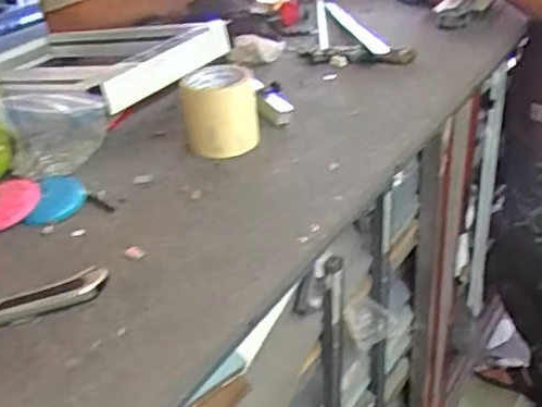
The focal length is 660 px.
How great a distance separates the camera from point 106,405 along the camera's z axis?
51.9 centimetres

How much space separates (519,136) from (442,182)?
1.097ft

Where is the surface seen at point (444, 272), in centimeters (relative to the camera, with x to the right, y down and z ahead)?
(31.1, 12.3, 119.3)

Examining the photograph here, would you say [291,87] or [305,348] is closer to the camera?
[305,348]

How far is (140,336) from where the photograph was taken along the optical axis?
585 mm

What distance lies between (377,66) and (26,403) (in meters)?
0.745

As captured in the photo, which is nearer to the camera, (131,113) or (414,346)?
(131,113)

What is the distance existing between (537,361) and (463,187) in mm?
743

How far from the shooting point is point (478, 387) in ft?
5.705

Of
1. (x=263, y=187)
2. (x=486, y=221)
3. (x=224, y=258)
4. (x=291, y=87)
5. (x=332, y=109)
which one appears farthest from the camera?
(x=486, y=221)

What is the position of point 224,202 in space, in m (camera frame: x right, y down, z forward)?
(-0.055, -0.001, 0.770)

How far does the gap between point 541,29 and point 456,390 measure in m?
0.846

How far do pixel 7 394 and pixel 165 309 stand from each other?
0.153 metres

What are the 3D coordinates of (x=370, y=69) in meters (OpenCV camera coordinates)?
(0.157, -0.211, 1.045)

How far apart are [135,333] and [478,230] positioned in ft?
3.486

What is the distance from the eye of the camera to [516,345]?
6.268 ft

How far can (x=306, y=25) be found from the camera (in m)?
1.291

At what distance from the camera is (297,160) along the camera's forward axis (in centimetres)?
82.7

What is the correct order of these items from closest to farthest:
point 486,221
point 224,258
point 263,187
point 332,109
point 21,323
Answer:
point 21,323
point 224,258
point 263,187
point 332,109
point 486,221

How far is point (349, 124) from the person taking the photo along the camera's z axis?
872 millimetres

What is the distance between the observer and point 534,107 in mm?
1209

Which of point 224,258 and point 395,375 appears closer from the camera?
point 224,258

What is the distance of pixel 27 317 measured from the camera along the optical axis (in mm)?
610
